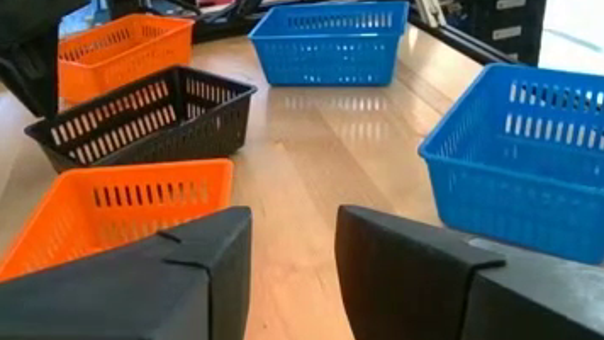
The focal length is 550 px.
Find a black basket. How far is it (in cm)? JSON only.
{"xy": [133, 123], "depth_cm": 50.6}
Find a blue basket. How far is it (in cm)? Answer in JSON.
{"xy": [536, 150], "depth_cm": 41.8}
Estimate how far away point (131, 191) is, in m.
0.361
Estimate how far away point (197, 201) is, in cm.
35.8
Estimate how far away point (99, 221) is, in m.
0.371
